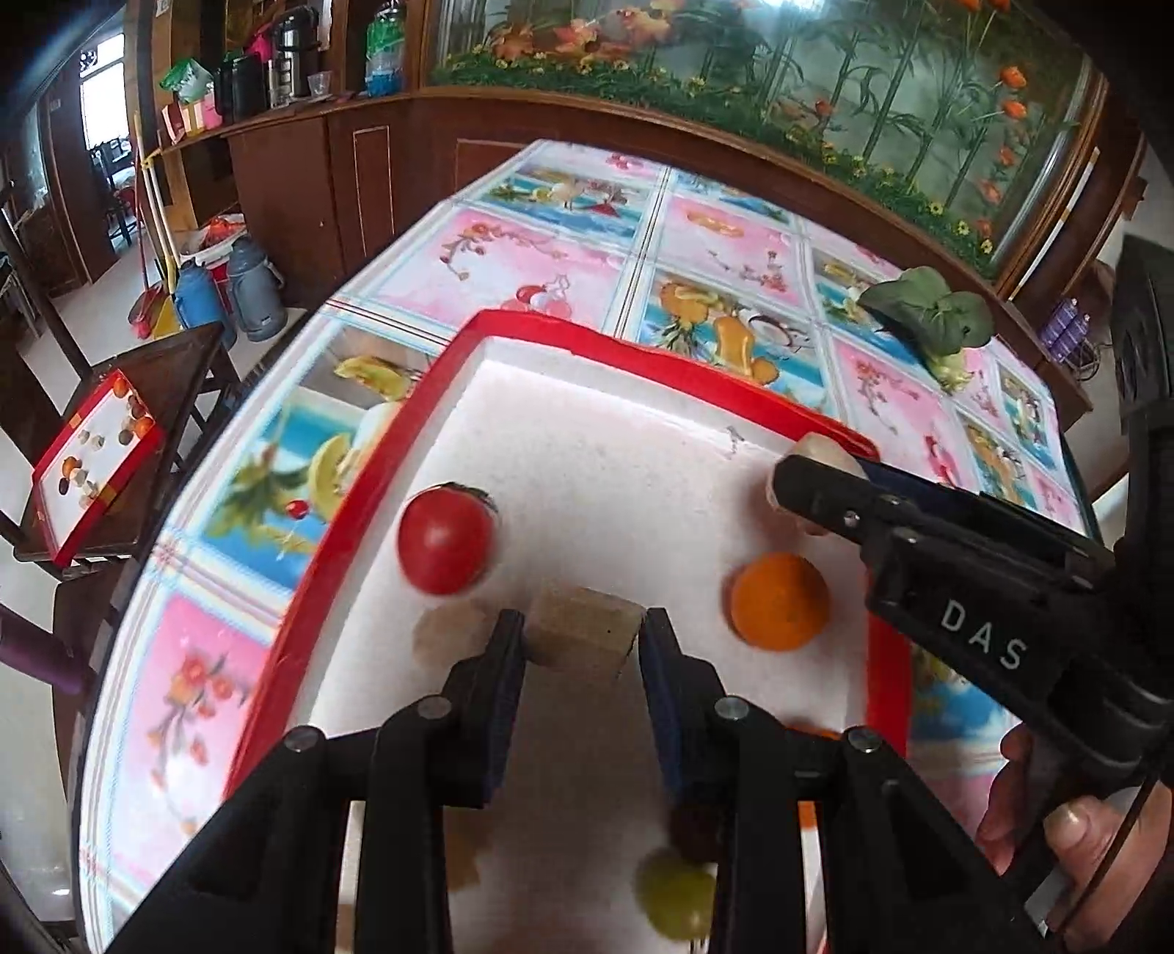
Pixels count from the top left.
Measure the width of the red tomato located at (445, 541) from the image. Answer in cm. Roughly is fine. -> About 3 cm.
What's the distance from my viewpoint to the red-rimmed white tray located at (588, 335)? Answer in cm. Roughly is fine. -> About 18 cm.
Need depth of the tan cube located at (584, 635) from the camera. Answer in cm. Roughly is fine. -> About 11 cm.
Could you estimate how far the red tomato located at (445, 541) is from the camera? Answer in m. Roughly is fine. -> About 0.13 m.
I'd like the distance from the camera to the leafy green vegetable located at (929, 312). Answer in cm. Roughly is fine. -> About 27 cm.
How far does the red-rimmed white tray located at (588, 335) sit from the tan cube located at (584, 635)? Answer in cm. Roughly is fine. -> About 13 cm.
